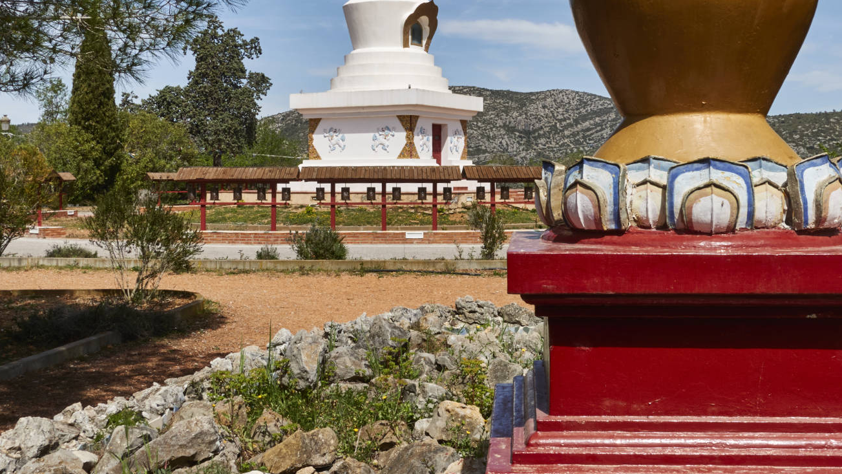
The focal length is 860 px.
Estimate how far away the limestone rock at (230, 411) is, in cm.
536.7
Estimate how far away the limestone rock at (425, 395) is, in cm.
547.7
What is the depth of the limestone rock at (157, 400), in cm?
567.2
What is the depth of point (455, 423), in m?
4.812
